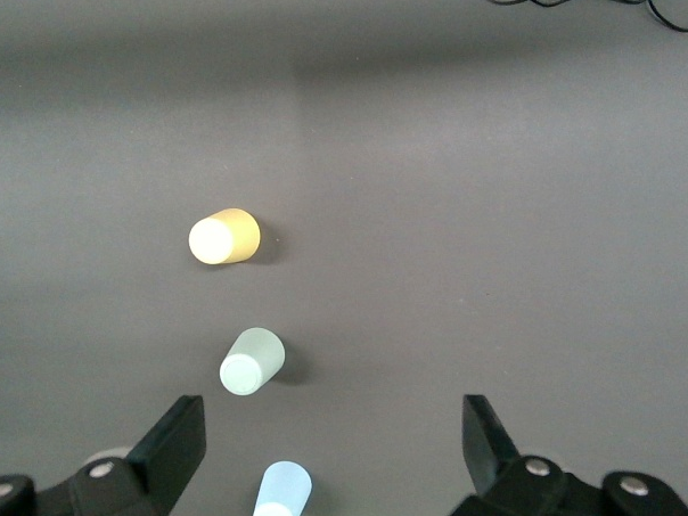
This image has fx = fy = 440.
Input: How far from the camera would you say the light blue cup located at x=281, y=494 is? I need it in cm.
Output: 61.1 centimetres.
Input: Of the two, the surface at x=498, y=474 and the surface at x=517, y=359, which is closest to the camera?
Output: The surface at x=498, y=474.
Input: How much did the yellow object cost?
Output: I can't tell its price from the photo.
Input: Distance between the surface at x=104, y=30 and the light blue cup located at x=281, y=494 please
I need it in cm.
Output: 68.4 centimetres.
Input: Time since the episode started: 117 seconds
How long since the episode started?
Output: 117 seconds.
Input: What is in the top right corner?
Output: It is a thin black cable.
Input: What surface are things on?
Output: A plain grey surface.
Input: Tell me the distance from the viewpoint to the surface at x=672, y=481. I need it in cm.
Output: 62.2 centimetres.
